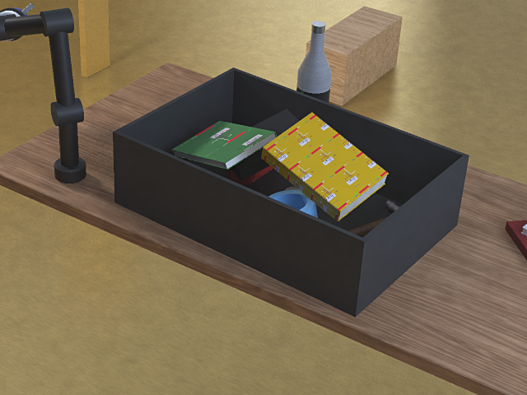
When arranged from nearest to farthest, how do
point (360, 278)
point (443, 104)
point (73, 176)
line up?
1. point (360, 278)
2. point (73, 176)
3. point (443, 104)

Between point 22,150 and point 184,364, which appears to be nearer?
point 22,150

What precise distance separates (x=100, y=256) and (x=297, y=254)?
166.4 centimetres

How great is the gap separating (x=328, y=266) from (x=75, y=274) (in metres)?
1.665

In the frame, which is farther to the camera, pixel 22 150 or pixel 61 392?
pixel 61 392

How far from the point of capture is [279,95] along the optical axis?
2.463m

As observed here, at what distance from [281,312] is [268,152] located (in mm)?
1330

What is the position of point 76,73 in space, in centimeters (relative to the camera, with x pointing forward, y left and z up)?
(473.2, 79.5, 52.8)

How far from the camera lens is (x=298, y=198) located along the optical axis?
2.189m

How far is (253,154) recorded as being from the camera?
2312 millimetres

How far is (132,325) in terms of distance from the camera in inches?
131.28

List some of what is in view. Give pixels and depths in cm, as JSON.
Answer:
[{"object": "book", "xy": [224, 144], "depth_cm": 229.1}]

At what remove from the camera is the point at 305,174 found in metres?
2.142

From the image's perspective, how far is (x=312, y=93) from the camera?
97.56 inches

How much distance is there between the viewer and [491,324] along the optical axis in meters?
2.051

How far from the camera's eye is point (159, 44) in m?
5.024

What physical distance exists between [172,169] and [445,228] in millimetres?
573

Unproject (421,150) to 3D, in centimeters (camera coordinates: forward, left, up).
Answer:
(229.1, -32.6, 9.8)
